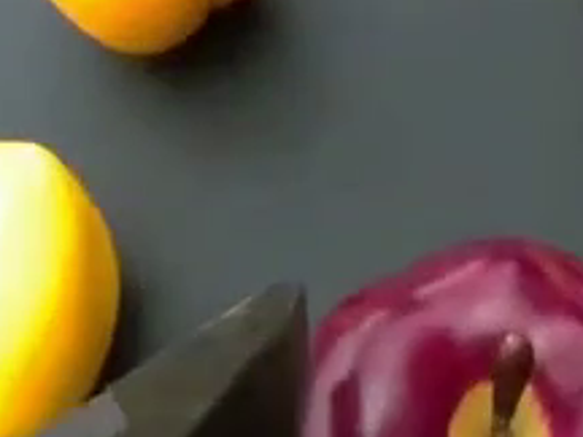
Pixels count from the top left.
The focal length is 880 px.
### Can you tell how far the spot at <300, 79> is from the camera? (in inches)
approx. 9.7 inches

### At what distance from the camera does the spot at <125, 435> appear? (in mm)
approx. 72 millimeters

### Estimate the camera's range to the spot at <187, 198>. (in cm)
approx. 23.4 centimeters

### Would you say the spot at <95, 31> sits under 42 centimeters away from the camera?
yes

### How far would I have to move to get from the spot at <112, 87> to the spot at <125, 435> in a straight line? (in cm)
approx. 19.9 centimeters

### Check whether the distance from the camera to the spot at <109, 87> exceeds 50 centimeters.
no

